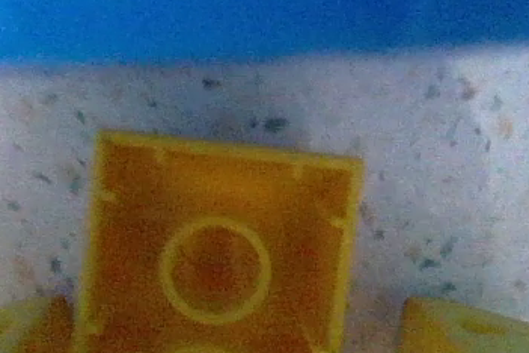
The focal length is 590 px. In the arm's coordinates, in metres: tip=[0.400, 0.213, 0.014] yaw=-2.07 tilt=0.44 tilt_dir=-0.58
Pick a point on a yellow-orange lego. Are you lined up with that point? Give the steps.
Yellow-orange lego: at (217, 273)
Going straight down, the gripper lands at: (234, 329)
Gap right in the picture ~ -0.003 m
Gap up in the picture ~ 0.010 m
Picture right, in the arm's axes = (cos(yaw), sin(yaw)) = (cos(-2.07), sin(-2.07)) = (-0.479, -0.878)
Picture up, in the arm's axes = (-sin(yaw), cos(yaw)) = (0.878, -0.479)
Move = gap right * picture right + gap up * picture up = -0.003 * (-0.479, -0.878) + 0.010 * (0.878, -0.479) = (0.010, -0.002) m
Target = tip + move = (0.400, 0.213) + (0.010, -0.002) = (0.410, 0.211) m
Distance to move = sqrt(0.010**2 + (-0.002)**2) = 0.010 m
Lined up (within 0.02 m)? 0.010 < 0.02, so yes
